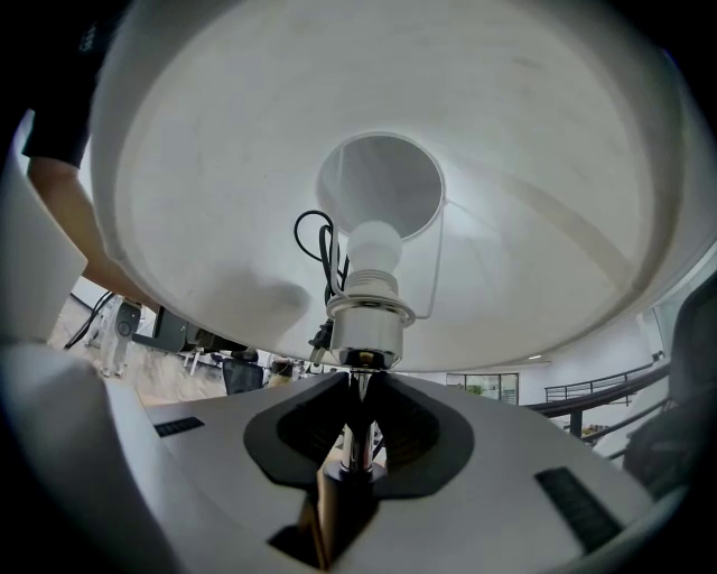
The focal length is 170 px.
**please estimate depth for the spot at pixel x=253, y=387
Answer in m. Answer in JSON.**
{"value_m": 1.394}

